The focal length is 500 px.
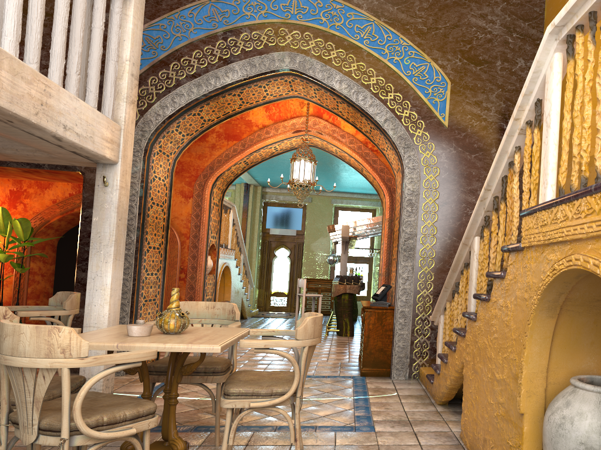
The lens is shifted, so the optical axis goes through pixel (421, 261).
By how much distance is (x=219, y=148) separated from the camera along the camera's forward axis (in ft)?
33.2

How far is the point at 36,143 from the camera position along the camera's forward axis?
4139mm

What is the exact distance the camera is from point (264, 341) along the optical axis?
11.5 feet

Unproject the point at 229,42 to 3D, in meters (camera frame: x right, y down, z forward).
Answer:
(-2.78, -3.10, 7.10)

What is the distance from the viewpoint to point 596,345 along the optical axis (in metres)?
3.19

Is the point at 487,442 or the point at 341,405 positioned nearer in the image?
the point at 487,442

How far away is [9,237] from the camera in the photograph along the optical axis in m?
9.06

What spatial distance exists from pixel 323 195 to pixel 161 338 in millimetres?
14950

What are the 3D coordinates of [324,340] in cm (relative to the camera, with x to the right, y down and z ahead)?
(-211, 177, 1113)

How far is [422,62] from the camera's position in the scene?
295 inches

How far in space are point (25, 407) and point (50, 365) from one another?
0.32 meters

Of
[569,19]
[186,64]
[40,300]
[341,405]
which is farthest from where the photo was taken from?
[40,300]

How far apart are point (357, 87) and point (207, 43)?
2178mm

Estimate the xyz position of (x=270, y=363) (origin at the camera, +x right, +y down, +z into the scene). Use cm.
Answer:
(-241, 166, 808)

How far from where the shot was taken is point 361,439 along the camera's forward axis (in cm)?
454

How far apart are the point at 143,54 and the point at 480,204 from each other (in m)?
5.56

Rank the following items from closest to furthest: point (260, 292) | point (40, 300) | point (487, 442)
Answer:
point (487, 442) < point (40, 300) < point (260, 292)

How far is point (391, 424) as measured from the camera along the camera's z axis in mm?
5045

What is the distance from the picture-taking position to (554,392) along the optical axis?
10.4 ft

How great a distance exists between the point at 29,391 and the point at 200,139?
845 cm

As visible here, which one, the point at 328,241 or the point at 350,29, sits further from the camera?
the point at 328,241

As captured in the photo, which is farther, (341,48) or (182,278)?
(182,278)

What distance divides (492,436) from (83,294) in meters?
5.99
